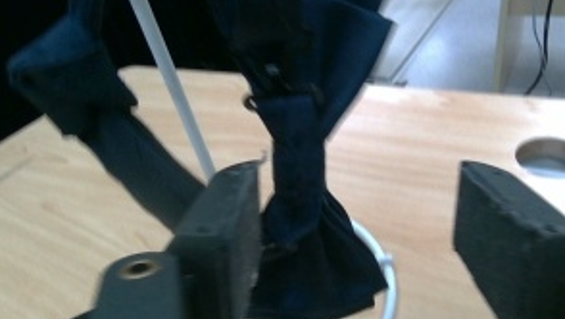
The spot at pixel (x=112, y=135): more than 4 centimetres from the lens or not? yes
Tell me the distance from the viewpoint to the spot at pixel (x=31, y=145). I need it in cm. Estimated at 48.6 centimetres.
Please tell me the depth of the spot at pixel (x=346, y=14) as seen from the camera. I need it in cm. Estimated at 12.3 centimetres.
Estimate depth: the spot at pixel (x=52, y=239). I need it in cm. Roughly 34.5 centimetres from the viewpoint.
Which has the larger depth value, the spot at pixel (x=446, y=56) or the spot at pixel (x=31, y=187)? the spot at pixel (x=446, y=56)
Could you work out the distance between the spot at pixel (x=346, y=14) and the spot at pixel (x=31, y=145), in cm? Somewhere around 46.6 centimetres.
How far from the camera would you say the spot at pixel (x=281, y=131) is, in cm? Depth: 11.9 centimetres.
